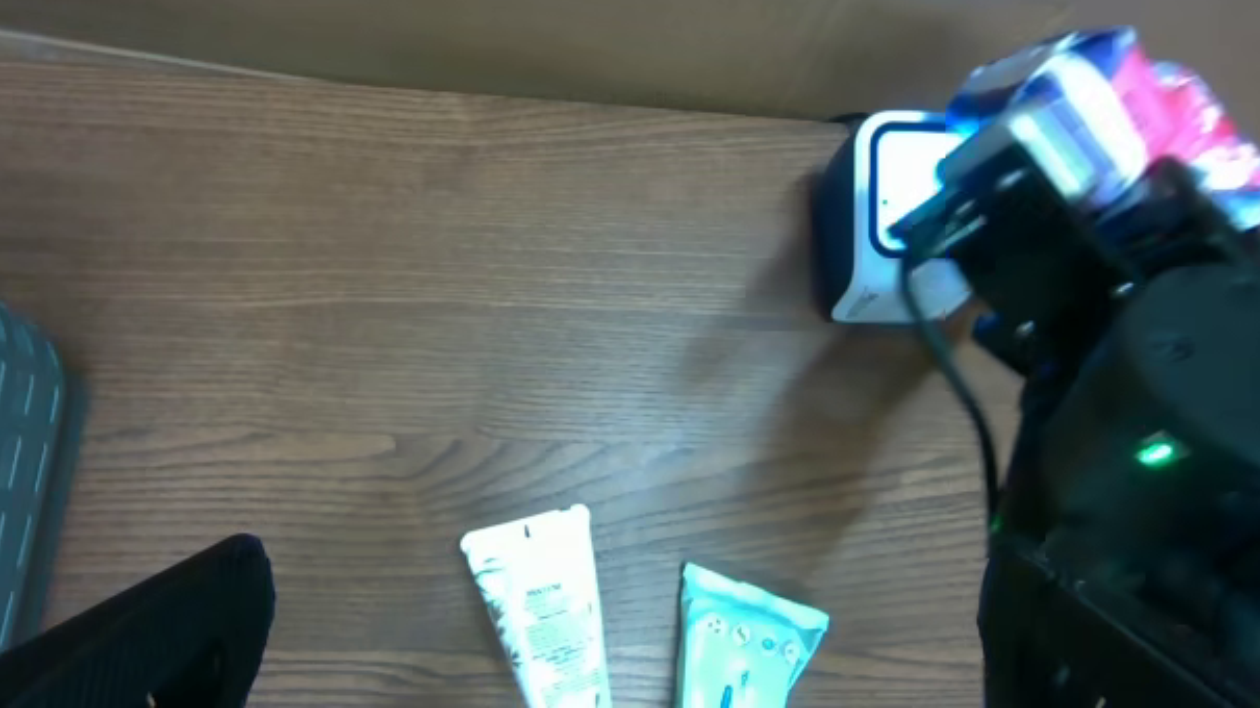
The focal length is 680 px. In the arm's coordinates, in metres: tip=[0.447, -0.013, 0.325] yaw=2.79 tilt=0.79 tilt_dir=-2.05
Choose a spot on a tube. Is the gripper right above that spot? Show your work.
Tube: at (532, 554)
Spot straight below the gripper: (542, 566)
Gap right in the image ≈ -0.005 m
Gap up in the image ≈ 0.006 m
Image right, in the arm's axes = (cos(yaw), sin(yaw)) = (cos(2.79), sin(2.79)) = (-0.939, 0.344)
Image up, in the arm's axes = (-sin(yaw), cos(yaw)) = (-0.344, -0.939)
Move = gap right * image right + gap up * image up = -0.005 * (-0.939, 0.344) + 0.006 * (-0.344, -0.939) = (0.003, -0.007) m
New position = tip + move = (0.447, -0.013) + (0.003, -0.007) = (0.450, -0.020) m
Distance to move = sqrt(0.003^2 + (-0.007)^2) = 0.008 m
Lined up (within 0.02 m)? 0.008 < 0.02, so yes
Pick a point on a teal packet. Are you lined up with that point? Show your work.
Teal packet: at (752, 634)
Spot straight below the gripper: (542, 566)
Gap right in the image ≈ 0.122 m
Gap up in the image ≈ -0.036 m
Image right, in the arm's axes = (cos(yaw), sin(yaw)) = (cos(2.79), sin(2.79)) = (-0.939, 0.344)
Image up, in the arm's axes = (-sin(yaw), cos(yaw)) = (-0.344, -0.939)
Move = gap right * image right + gap up * image up = 0.122 * (-0.939, 0.344) + (-0.036) * (-0.344, -0.939) = (-0.102, 0.076) m
New position = tip + move = (0.447, -0.013) + (-0.102, 0.076) = (0.345, 0.063) m
Distance to move = sqrt((-0.102)^2 + 0.076^2) = 0.127 m
Lined up (within 0.02 m)? 0.127 >= 0.02, so no
